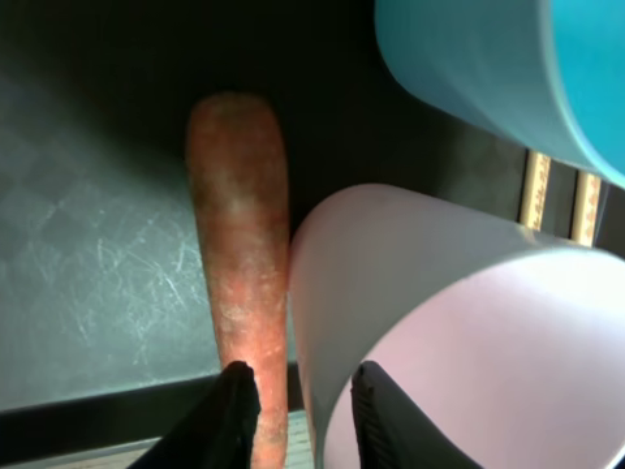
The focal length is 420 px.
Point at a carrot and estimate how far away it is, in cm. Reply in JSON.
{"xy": [236, 160], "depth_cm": 11.0}
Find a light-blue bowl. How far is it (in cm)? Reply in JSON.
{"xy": [577, 76], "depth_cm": 11.2}
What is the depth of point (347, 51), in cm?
13.2
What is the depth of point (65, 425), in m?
0.153
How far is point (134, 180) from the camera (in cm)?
13.2
